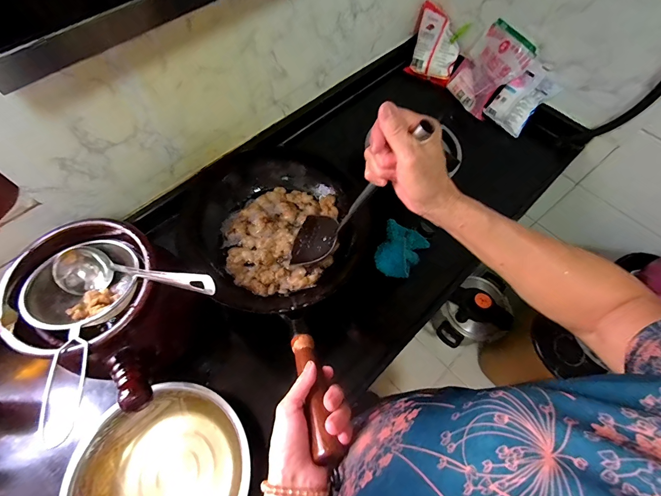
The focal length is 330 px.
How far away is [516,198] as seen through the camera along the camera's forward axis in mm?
1113

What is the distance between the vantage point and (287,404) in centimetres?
36.4

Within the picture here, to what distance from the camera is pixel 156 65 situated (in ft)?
1.746

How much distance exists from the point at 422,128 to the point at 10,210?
636mm

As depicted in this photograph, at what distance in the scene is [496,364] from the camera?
1.386m

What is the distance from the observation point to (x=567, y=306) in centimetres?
35.0

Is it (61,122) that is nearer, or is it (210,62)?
(61,122)

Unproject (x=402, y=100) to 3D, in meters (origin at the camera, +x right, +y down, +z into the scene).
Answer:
(0.231, -0.470, 1.064)

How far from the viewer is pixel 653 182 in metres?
0.838

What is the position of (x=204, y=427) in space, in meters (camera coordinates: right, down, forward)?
(-0.201, 0.287, 0.536)

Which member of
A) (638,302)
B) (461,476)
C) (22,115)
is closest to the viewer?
(461,476)

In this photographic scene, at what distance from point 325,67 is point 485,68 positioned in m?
0.453

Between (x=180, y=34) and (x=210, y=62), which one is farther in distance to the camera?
(x=210, y=62)

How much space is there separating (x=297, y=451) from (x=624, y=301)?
36.0 cm

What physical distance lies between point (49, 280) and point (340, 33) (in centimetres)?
76.6

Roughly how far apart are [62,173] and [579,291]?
28.46 inches

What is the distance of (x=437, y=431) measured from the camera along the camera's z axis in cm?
26.9

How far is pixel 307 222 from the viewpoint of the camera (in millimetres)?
633

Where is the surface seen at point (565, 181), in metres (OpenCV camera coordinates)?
(0.714, -0.200, 1.005)

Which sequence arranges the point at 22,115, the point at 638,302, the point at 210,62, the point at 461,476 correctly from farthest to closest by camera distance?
the point at 210,62 → the point at 22,115 → the point at 638,302 → the point at 461,476

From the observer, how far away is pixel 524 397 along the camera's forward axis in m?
0.230

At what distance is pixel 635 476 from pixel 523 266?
220 mm

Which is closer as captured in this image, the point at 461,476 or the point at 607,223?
the point at 461,476
